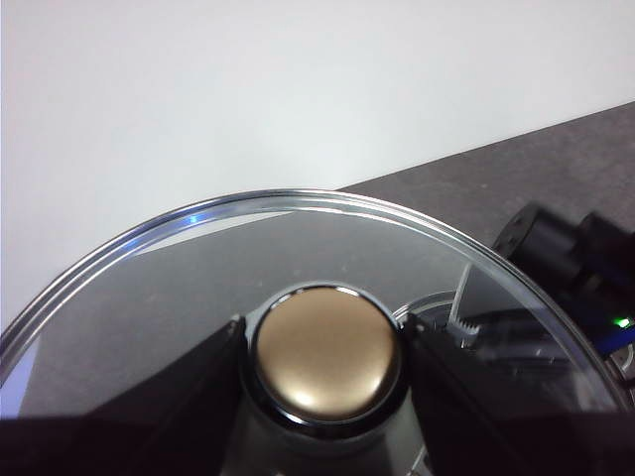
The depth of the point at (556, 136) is 0.941 metres.
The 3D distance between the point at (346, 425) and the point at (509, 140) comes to 0.970 metres.
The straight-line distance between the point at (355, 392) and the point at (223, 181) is 0.767 metres.
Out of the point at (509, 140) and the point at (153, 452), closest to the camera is the point at (153, 452).
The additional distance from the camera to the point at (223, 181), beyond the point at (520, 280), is 0.634 metres.
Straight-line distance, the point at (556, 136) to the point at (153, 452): 1.036 metres.
